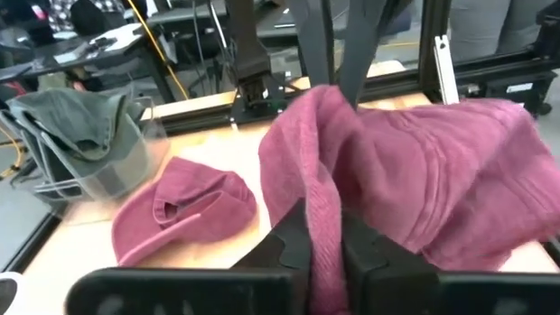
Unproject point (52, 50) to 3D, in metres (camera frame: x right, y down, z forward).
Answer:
(-1.519, -0.712, 1.956)

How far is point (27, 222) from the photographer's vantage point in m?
0.530

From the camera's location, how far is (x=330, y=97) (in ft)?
0.359

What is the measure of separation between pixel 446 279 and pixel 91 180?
512 mm

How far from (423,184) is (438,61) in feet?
1.687

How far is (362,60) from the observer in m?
0.114

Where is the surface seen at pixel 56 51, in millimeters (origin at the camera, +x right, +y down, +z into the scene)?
(-1442, -682, 1887)

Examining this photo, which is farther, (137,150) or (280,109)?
(280,109)

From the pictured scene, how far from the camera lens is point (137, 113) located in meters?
0.598

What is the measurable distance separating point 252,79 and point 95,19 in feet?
9.435

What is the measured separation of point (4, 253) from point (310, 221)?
628mm

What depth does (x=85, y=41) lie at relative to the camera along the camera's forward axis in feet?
6.722

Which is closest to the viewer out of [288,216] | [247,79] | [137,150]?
[288,216]

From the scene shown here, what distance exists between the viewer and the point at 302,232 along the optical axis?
0.248 feet

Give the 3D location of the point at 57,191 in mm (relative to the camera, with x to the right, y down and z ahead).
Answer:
(-355, 55, 463)

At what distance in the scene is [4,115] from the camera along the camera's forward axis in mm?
482

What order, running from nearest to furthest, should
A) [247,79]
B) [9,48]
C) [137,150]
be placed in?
1. [137,150]
2. [247,79]
3. [9,48]

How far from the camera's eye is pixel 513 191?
5.35 inches

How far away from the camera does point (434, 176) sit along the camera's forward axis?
4.71 inches

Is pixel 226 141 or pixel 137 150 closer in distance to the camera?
pixel 137 150

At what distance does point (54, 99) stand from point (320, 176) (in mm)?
587

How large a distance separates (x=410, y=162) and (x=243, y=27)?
47.7 cm
